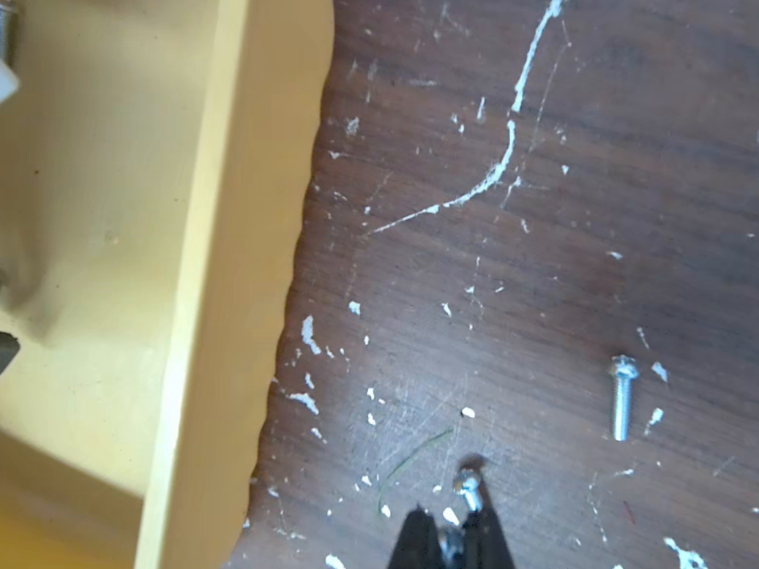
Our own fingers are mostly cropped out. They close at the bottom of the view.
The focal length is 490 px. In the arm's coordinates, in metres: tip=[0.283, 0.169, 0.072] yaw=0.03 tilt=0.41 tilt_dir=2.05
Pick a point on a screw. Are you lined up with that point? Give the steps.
Screw: at (470, 485)
Spot straight below the gripper: (481, 415)
Gap right in the image ~ -0.003 m
Gap up in the image ~ -0.021 m
Image right, in the arm's axes = (cos(yaw), sin(yaw)) = (cos(0.03), sin(0.03)) = (1.000, 0.030)
Image up, in the arm's axes = (-sin(yaw), cos(yaw)) = (-0.030, 1.000)
Move = gap right * image right + gap up * image up = -0.003 * (1.000, 0.030) + (-0.021) * (-0.030, 1.000) = (-0.002, -0.021) m
Goal = tip + move = (0.283, 0.169) + (-0.002, -0.021) = (0.281, 0.148) m
Length of the move = sqrt((-0.002)**2 + (-0.021)**2) = 0.021 m
Lined up (within 0.02 m)? 0.021 >= 0.02, so no
